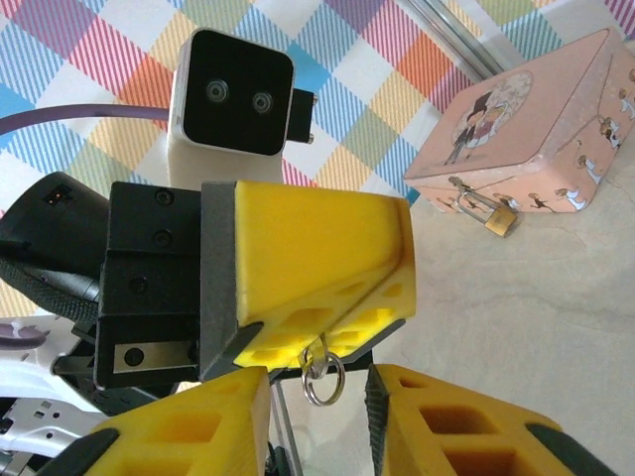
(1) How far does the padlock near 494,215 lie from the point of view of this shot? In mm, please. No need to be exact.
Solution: 468 mm
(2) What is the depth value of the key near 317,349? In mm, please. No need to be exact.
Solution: 101 mm
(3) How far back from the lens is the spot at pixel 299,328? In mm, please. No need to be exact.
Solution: 89 mm
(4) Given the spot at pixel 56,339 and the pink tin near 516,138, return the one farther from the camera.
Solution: The pink tin near 516,138
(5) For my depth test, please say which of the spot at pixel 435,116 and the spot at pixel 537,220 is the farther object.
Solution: The spot at pixel 435,116
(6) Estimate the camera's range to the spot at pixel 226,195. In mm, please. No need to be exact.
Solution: 94 mm
